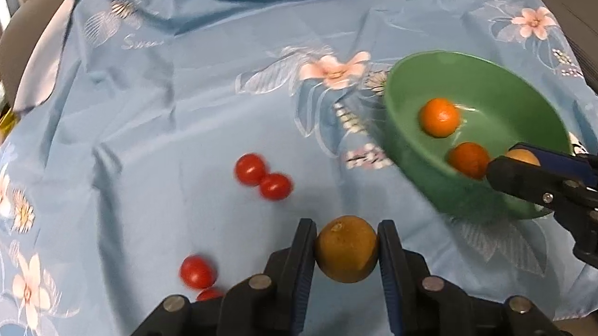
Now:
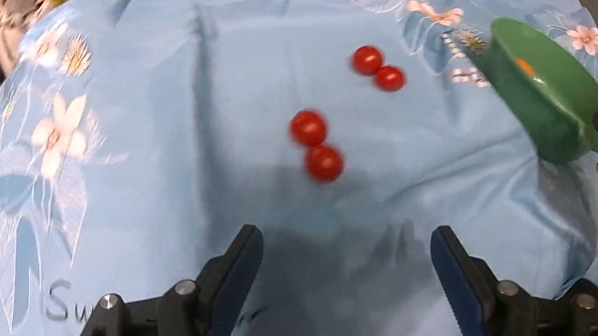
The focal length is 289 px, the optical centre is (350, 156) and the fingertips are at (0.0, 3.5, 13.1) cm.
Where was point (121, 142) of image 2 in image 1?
[71, 298]
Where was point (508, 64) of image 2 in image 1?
[400, 137]
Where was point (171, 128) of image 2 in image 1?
[97, 288]
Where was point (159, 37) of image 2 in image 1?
[74, 189]
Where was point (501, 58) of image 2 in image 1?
[395, 128]
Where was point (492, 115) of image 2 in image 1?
[395, 204]
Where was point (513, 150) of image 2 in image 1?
[425, 243]
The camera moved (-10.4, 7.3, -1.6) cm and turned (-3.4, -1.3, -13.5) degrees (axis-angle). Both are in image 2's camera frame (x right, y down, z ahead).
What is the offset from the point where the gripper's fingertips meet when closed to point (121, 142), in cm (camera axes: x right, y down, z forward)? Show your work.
Match in image 1: (71, 298)
Lens distortion: too large to triangulate
Estimated depth ≈ 17.9 cm
Right of the camera ≈ -18.6 cm
Down from the camera ≈ -1.1 cm
From the fingertips = (right, down, depth) - fingertips = (-18.6, -1.1, 17.9) - (0.0, 3.5, 13.1) = (-18.6, -4.6, 4.8) cm
If I closed now, would that point be between the fingertips? no
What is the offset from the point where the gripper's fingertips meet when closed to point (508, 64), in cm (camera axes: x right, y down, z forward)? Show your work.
Match in image 1: (400, 137)
Lens distortion: too large to triangulate
Estimated depth ≈ 24.0 cm
Right of the camera ≈ 15.4 cm
Down from the camera ≈ -9.0 cm
From the fingertips = (right, down, depth) - fingertips = (15.4, -9.0, 24.0) - (0.0, 3.5, 13.1) = (15.4, -12.5, 10.9) cm
If I closed now, would that point be between the fingertips? no
